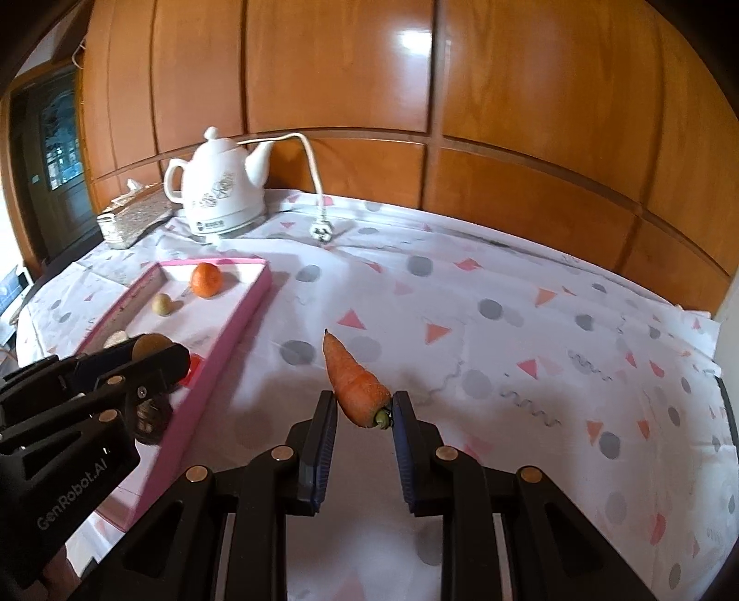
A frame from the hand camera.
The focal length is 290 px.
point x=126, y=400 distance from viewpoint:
7 cm
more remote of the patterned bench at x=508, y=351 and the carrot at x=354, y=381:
the patterned bench
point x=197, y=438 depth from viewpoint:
17 cm
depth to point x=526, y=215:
38 cm
